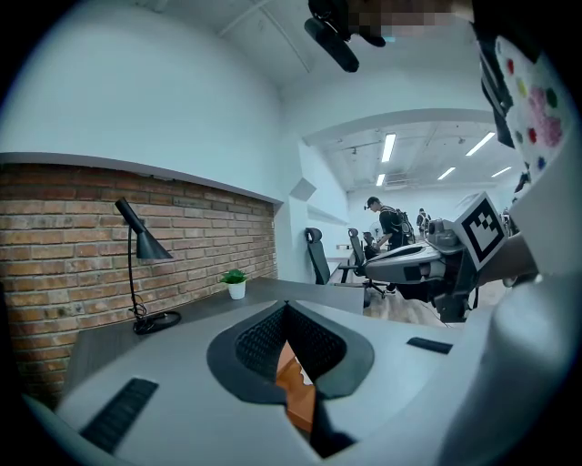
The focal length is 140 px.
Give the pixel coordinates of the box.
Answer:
(296, 389)

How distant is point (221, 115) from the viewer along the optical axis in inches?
27.85

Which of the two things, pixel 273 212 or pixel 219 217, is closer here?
pixel 219 217

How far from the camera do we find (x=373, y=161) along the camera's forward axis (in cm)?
364.7

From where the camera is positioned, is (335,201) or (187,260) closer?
(187,260)

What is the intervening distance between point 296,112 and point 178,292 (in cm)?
203.7

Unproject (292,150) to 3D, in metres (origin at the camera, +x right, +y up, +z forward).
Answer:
(0.021, 0.835, 1.272)

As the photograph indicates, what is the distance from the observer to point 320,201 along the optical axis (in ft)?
7.888

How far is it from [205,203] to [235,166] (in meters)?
0.315

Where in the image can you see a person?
(393, 224)

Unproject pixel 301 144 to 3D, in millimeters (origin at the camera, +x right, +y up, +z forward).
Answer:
(119, 940, 1306)

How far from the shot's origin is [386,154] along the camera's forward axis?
266.0 cm

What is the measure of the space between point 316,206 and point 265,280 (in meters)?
1.493

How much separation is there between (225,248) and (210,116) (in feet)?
2.890

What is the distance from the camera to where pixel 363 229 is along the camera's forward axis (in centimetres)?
518.6

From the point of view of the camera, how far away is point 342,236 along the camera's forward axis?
191.70 inches

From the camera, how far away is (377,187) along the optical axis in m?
4.968

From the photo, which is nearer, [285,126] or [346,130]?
[346,130]

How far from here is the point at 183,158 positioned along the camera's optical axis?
1.750ft
